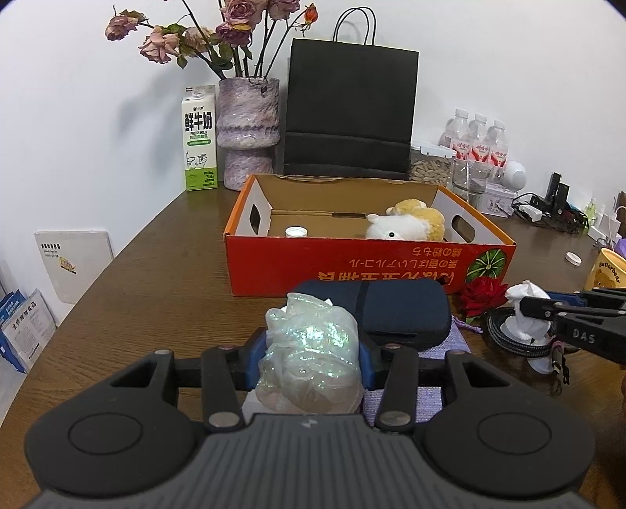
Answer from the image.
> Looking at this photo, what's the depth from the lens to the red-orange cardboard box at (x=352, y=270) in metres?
approximately 0.29 metres
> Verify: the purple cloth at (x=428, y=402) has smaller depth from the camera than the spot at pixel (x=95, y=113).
yes
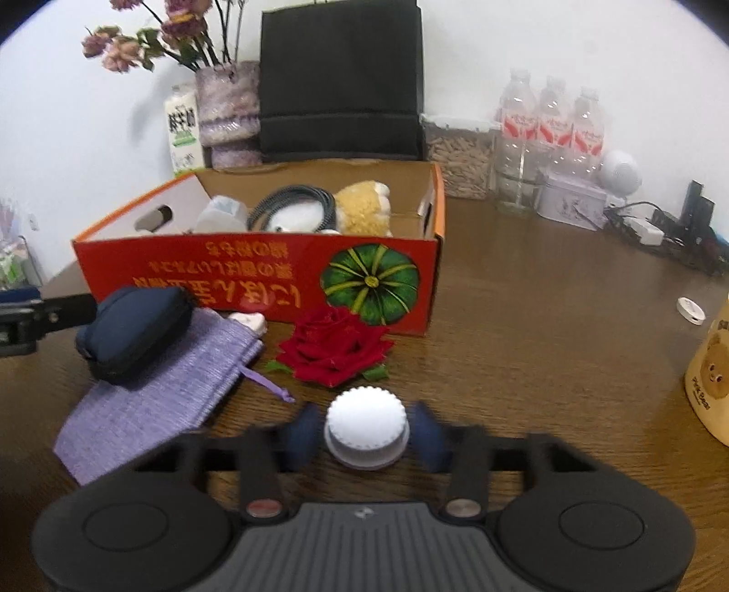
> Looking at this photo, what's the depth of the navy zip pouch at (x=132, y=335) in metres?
approximately 0.15 metres
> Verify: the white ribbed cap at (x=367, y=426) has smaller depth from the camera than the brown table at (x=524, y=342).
yes
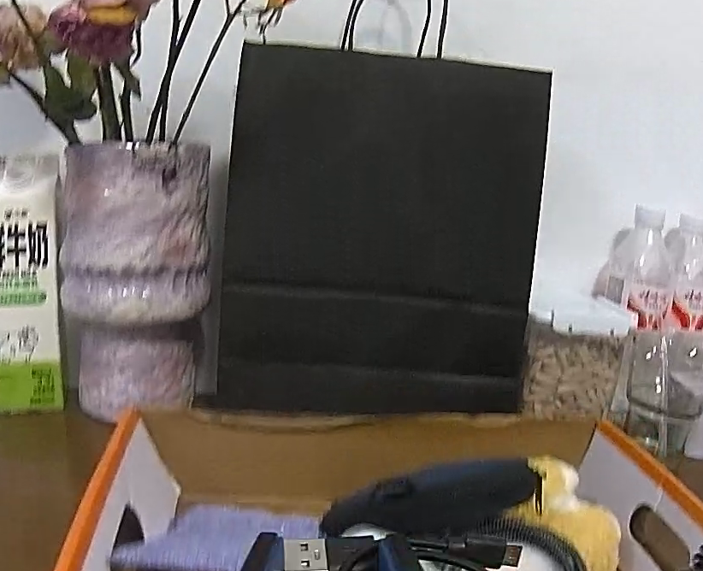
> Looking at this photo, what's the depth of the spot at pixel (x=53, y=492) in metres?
approximately 0.41 metres
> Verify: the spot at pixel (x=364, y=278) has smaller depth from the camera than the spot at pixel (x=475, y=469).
no
